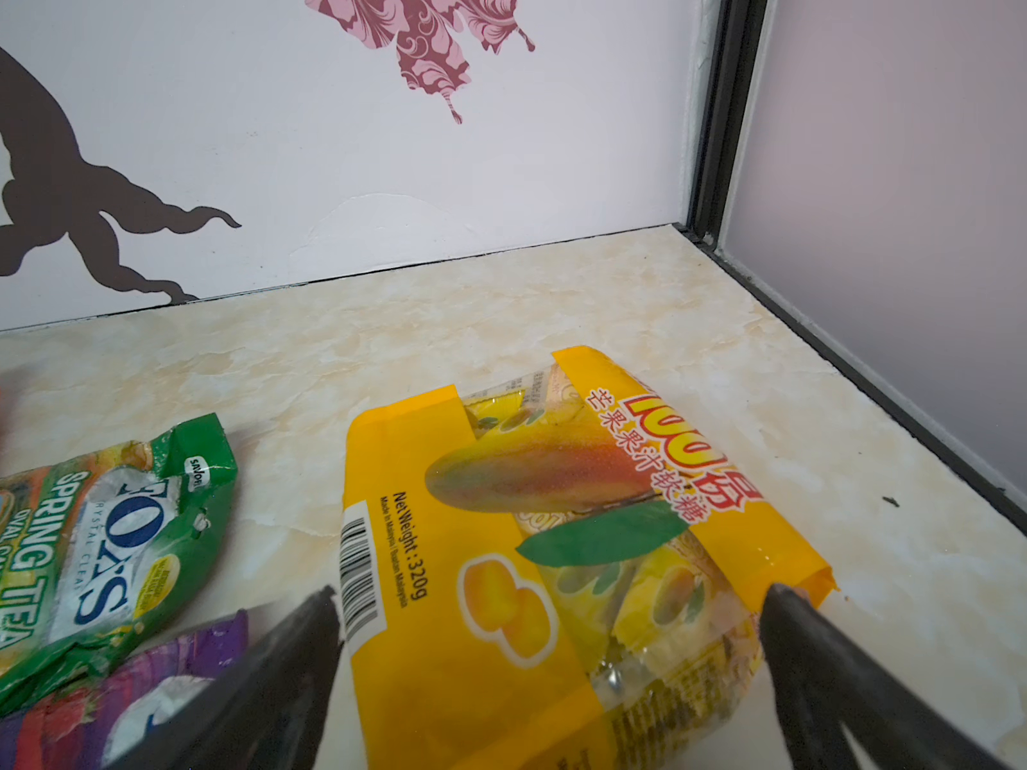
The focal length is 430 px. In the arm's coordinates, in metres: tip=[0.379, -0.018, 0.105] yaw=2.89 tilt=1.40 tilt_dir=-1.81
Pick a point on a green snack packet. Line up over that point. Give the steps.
Green snack packet: pixel (83, 543)
Going straight down, the gripper lands at: (550, 677)
Error right in the picture ≈ -0.203 m
Error up in the picture ≈ 0.063 m
Picture right, in the arm's axes = (cos(yaw), sin(yaw)) = (cos(2.89), sin(2.89)) = (-0.969, 0.249)
Picture up, in the arm's axes = (-sin(yaw), cos(yaw)) = (-0.249, -0.969)
Move = error right × picture right + error up × picture up = -0.203 × (-0.969, 0.249) + 0.063 × (-0.249, -0.969) = (0.181, -0.112) m
New position = tip + move = (0.379, -0.018) + (0.181, -0.112) = (0.560, -0.130) m
Length of the move = √(0.181² + (-0.112)²) = 0.213 m
Lined up already (within 0.02 m)? 0.213 ≥ 0.02, so no
